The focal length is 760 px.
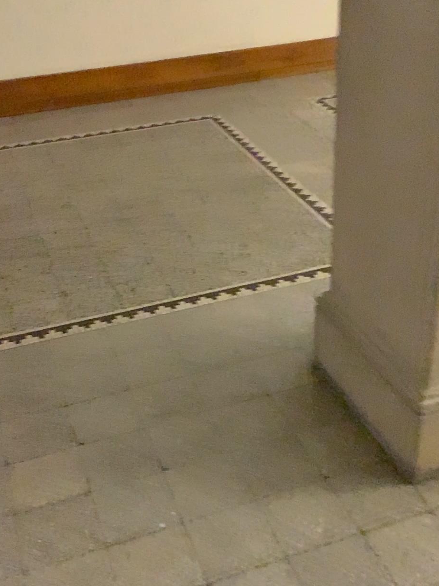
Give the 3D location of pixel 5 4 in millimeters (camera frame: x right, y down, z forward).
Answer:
(-1301, -1754, 4727)

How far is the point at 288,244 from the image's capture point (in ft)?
10.6

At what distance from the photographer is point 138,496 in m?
1.99

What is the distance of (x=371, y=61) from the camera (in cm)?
185

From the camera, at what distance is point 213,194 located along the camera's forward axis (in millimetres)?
3731

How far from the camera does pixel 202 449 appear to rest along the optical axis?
214cm

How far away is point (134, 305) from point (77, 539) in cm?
113

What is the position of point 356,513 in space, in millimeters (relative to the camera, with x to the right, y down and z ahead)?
(349, 560, 1900)

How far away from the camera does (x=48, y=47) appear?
4.92 m

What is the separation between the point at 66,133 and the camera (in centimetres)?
463

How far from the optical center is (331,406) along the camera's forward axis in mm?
2289

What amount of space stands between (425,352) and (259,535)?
1.98 feet

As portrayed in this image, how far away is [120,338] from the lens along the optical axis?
266 centimetres

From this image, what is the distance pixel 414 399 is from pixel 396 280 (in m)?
0.31

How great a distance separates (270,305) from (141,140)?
6.50ft

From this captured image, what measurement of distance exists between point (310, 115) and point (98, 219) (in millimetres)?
1737

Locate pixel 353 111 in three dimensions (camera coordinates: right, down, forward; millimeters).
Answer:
(344, -463, 1963)
